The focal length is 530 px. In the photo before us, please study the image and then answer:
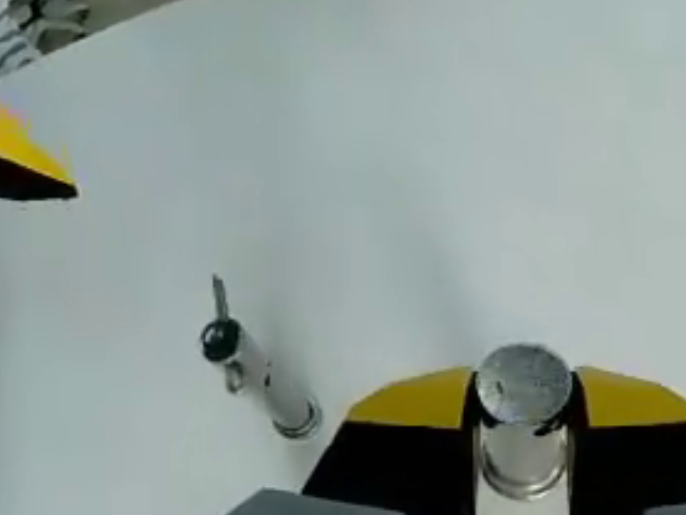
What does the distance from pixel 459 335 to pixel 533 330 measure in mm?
28

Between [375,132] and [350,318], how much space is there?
4.31 inches

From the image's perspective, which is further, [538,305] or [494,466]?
[538,305]

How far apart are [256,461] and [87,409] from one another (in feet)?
0.28

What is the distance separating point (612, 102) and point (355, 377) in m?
0.20

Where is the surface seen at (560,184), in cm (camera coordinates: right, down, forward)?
(9.9, -3.2, 22.2)

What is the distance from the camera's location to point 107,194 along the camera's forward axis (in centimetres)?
28.7

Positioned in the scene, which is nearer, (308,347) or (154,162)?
(308,347)

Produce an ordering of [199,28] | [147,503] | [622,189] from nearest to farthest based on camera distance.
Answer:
[147,503] → [622,189] → [199,28]

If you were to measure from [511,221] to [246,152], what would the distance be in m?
0.15

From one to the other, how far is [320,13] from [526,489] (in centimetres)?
34.4

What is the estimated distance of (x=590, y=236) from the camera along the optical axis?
0.664 feet

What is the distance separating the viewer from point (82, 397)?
21.1cm

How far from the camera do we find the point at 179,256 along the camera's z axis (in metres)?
0.25

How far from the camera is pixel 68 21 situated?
86.21 inches

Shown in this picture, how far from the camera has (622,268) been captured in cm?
18.9

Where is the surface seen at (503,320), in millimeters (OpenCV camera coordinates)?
(59, 25, 192)

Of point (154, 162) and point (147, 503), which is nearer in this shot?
point (147, 503)

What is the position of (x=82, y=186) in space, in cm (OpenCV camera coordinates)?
(-16.5, -3.3, 29.7)

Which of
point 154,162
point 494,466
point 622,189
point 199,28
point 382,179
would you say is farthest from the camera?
point 199,28

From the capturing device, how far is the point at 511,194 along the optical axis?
0.23 meters

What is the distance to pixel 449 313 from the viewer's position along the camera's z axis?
0.653 ft

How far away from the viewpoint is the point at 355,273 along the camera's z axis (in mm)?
220
